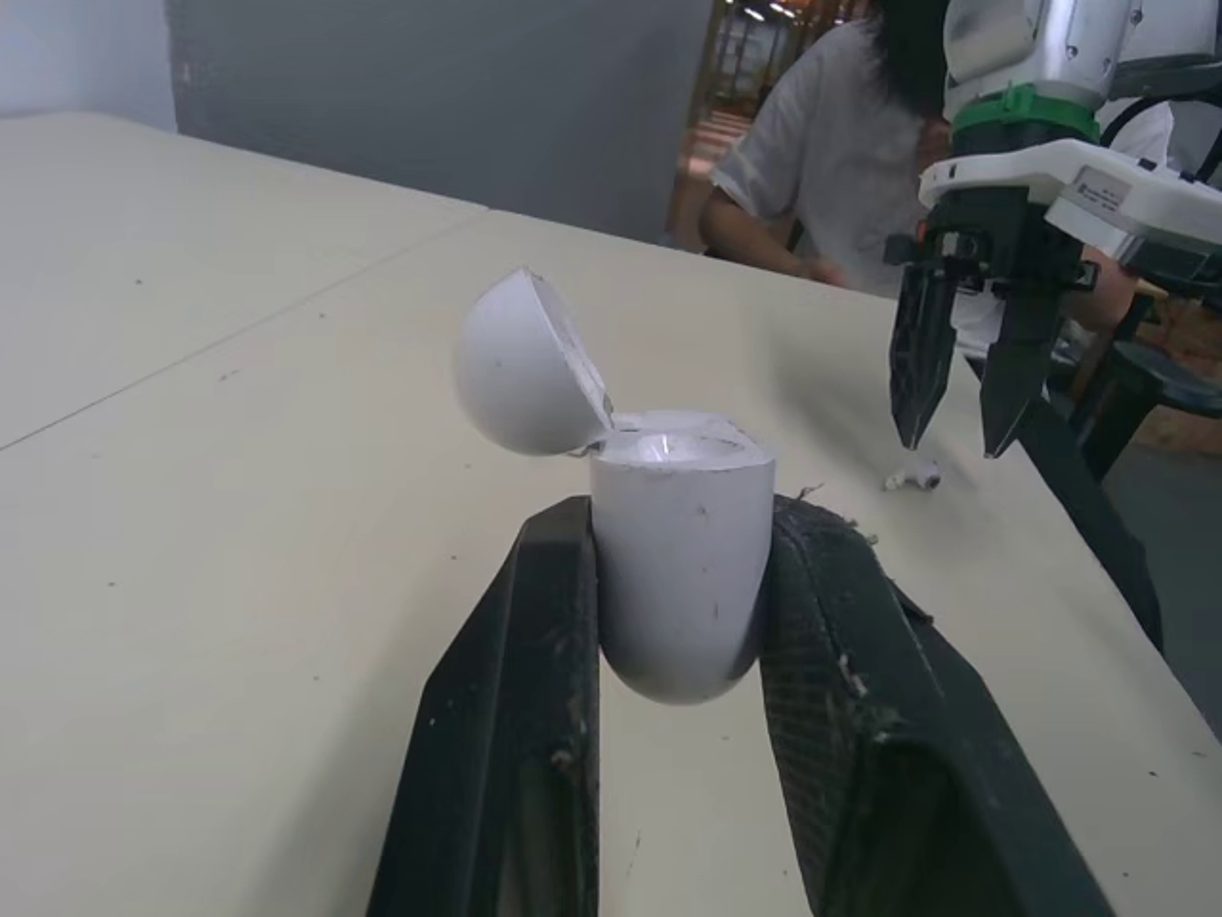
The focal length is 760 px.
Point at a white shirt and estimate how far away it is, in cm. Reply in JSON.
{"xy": [825, 157], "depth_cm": 94.2}
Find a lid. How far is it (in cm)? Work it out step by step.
Pixel: (531, 392)
Endpoints: (485, 294), (560, 453)
Size in pixels = √((560 − 485)² + (453 − 294)²) = 176 px
Real size ≈ 1.9 cm
Depth = focal length × real size / size in pixels = 760 × 1.9 / 176 = 8.2 cm
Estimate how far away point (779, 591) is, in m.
0.078
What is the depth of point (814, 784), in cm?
6.7
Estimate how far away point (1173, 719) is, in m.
0.257
